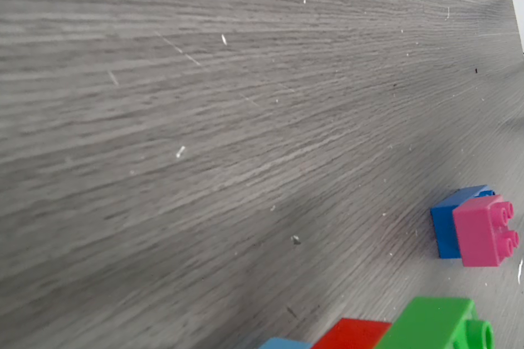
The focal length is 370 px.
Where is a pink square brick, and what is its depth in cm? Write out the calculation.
Position in the image: (488, 242)
Edge pixels: (457, 237), (508, 227)
Apparent size = sqrt((508 - 457)^2 + (237 - 227)^2) = 52 px
True size ≈ 2.8 cm
Depth = focal length * true size / apparent size = 370 * 2.8 / 52 = 19.9 cm
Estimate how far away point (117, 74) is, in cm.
9.5
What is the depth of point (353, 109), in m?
0.17
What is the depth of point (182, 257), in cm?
10.2
